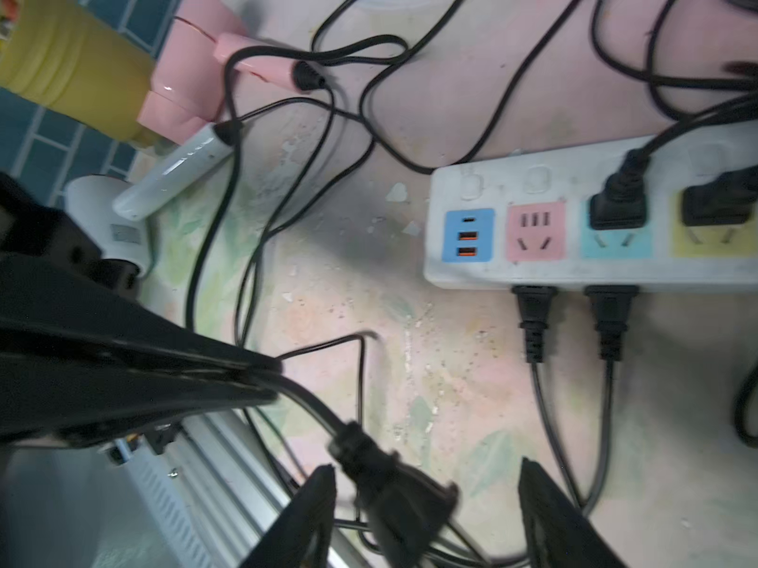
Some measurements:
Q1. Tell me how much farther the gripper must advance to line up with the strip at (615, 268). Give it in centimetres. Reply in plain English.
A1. Roughly 9.9 centimetres ahead of the tips.

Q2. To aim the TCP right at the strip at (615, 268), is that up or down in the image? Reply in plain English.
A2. Up, in the image.

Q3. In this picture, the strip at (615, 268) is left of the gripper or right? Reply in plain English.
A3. I'm going with right.

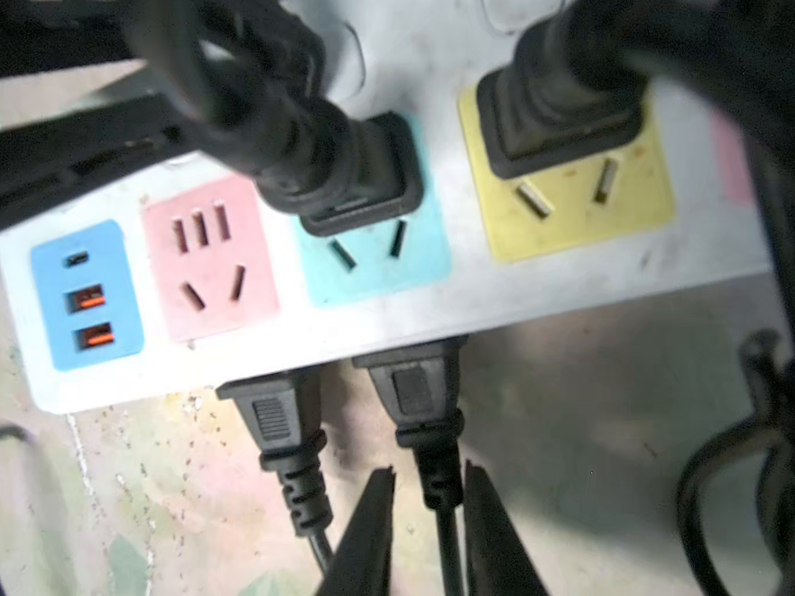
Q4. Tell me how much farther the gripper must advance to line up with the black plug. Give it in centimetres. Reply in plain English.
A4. Roughly 0.7 centimetres ahead of the tips.

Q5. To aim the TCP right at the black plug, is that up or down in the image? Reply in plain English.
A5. Up, in the image.

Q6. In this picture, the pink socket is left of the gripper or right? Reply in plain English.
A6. I'm going with left.

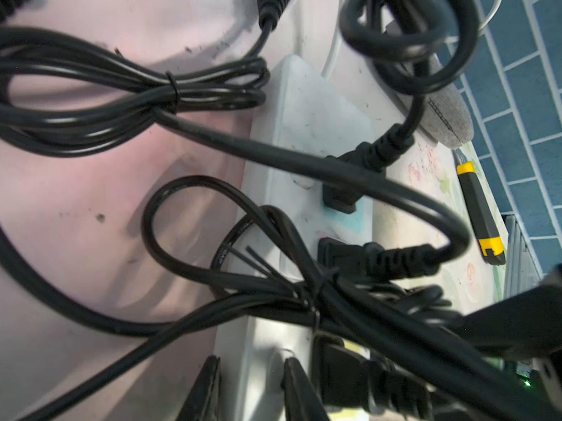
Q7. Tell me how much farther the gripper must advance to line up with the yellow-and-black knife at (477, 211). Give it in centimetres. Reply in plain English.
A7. Roughly 23.6 centimetres ahead of the tips.

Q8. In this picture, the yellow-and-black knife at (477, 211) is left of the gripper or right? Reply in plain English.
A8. I'm going with right.

